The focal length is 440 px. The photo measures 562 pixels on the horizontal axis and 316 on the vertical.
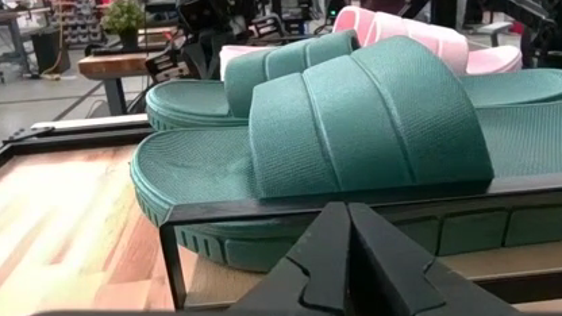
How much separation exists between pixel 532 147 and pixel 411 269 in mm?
205

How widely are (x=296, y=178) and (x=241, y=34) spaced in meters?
0.408

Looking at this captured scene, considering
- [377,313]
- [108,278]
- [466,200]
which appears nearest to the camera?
[377,313]

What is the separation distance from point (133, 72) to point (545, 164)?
165.5 centimetres

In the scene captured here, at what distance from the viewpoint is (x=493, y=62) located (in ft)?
1.116

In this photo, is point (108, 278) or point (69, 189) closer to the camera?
point (108, 278)

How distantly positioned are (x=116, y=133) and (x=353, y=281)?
2.403 ft

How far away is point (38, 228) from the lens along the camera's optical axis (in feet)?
1.619

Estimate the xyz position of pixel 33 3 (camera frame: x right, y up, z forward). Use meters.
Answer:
(-2.616, 1.642, 4.770)

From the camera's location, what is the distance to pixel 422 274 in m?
0.067

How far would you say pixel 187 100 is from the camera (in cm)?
33.6

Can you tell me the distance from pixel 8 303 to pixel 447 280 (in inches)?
16.36

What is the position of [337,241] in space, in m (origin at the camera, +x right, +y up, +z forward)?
(0.010, -0.015, 0.081)

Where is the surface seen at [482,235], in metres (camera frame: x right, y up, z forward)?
(0.092, -0.035, 0.193)

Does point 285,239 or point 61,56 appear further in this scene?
point 61,56

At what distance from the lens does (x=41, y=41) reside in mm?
4992

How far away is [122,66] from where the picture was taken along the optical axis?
1.680m

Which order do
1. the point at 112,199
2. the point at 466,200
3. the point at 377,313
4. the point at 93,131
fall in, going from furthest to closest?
the point at 93,131 → the point at 112,199 → the point at 466,200 → the point at 377,313

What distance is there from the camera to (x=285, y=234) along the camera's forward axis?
189mm

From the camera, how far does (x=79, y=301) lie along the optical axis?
1.234ft

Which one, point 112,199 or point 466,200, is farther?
point 112,199

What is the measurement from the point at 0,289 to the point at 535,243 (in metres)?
0.422

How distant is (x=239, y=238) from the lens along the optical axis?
192mm
